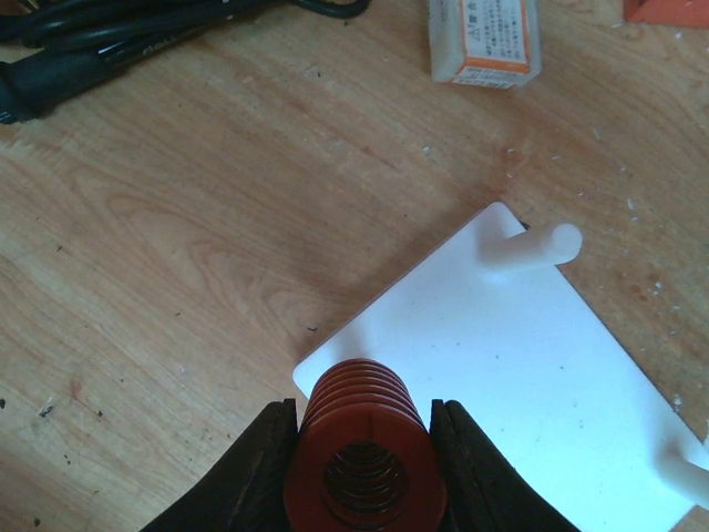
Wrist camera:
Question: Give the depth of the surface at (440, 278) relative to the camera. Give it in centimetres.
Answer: 18.8 cm

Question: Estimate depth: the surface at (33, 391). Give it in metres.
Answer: 0.186 m

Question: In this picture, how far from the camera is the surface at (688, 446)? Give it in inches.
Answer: 7.5 in

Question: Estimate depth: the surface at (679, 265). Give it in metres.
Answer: 0.211 m

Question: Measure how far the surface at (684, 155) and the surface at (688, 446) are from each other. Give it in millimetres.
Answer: 140 mm

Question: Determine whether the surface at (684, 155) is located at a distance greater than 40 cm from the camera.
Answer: No

